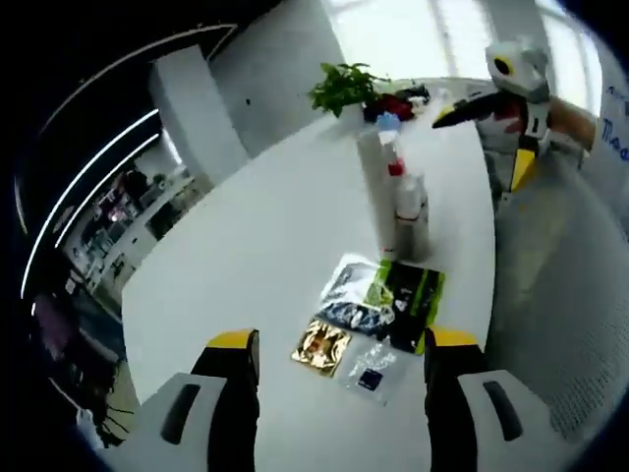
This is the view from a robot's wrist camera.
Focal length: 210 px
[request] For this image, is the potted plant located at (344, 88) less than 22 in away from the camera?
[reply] no
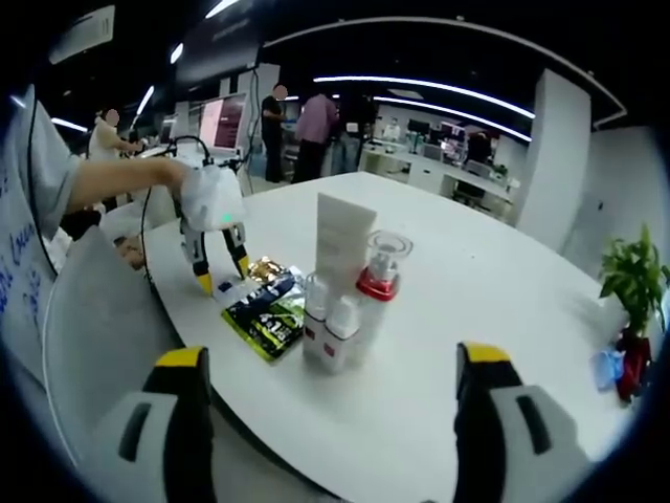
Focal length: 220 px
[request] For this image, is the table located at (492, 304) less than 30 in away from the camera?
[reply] yes
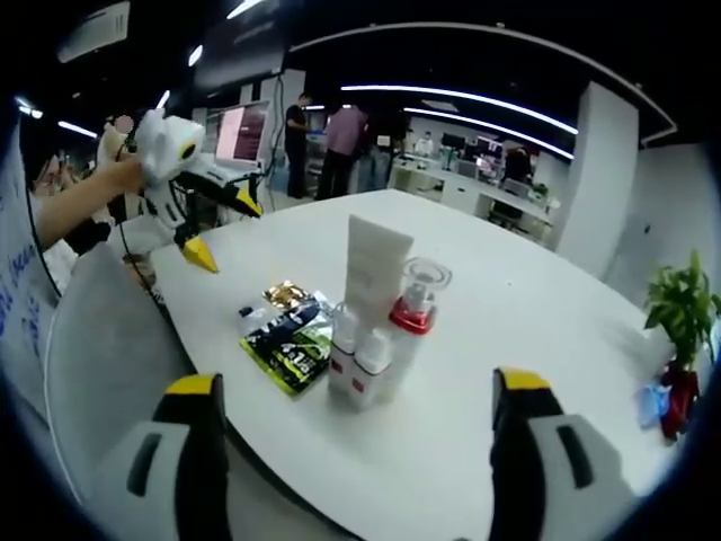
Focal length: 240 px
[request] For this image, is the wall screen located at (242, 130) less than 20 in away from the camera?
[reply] no
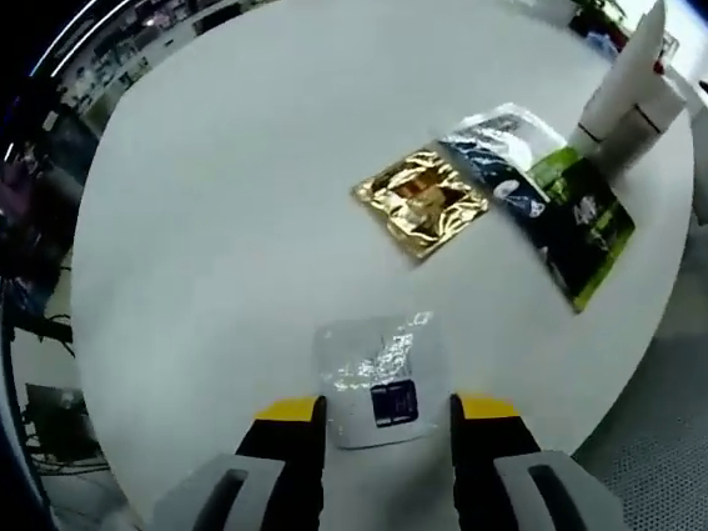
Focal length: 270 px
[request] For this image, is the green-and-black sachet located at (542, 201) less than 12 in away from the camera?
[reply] yes
